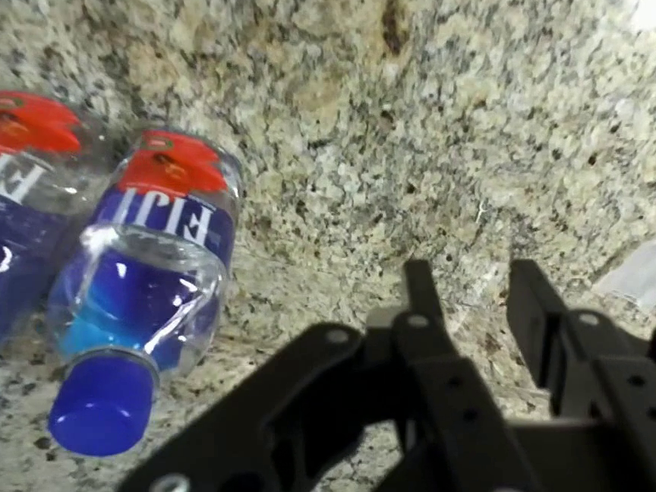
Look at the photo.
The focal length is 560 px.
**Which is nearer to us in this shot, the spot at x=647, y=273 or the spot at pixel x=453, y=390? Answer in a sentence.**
In the comparison between the spot at x=647, y=273 and the spot at pixel x=453, y=390, the closer to the camera is the spot at pixel x=453, y=390.

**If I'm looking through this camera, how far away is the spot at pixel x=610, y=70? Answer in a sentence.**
The camera sees the spot at pixel x=610, y=70 at a depth of 31.0 centimetres.

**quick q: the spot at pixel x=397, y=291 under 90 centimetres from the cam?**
yes

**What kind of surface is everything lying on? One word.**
Countertop

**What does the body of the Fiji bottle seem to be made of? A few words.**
Clear, thin plastic

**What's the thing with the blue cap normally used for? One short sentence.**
It's used to hold drinking water.

